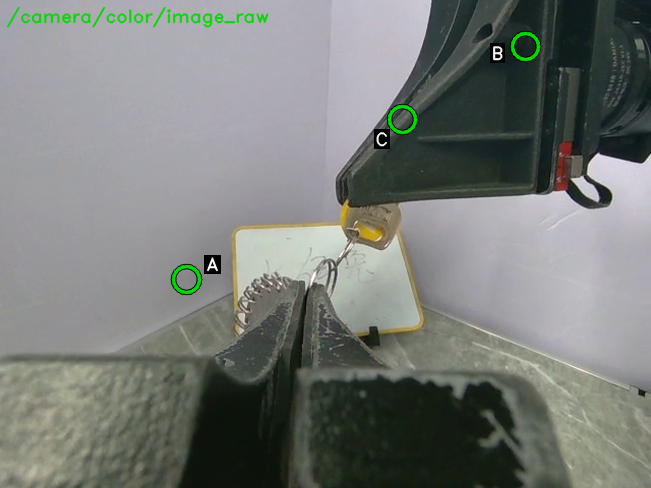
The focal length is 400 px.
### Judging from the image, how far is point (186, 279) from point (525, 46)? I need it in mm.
638

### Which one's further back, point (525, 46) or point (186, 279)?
point (186, 279)

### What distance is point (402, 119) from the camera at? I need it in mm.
152

